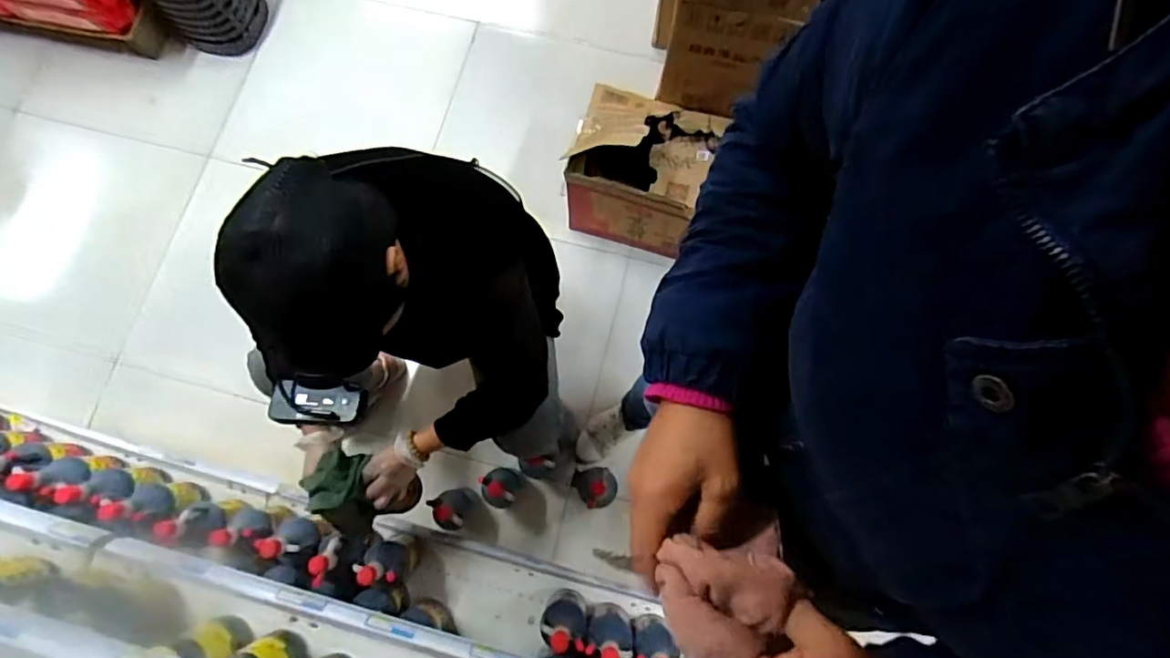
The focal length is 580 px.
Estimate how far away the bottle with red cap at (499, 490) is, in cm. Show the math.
Edges: (480, 486), (524, 486)
Actual size ≈ 9.6 cm
Size in pixels = 524 - 480 = 44 px
Distance from the camera = focal length × actual size / size in pixels = 580 × 9.6 / 44 = 126.5 cm
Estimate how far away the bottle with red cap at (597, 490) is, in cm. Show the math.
Edges: (571, 485), (618, 485)
Actual size ≈ 10.4 cm
Size in pixels = 618 - 571 = 47 px
Distance from the camera = focal length × actual size / size in pixels = 580 × 10.4 / 47 = 128.3 cm
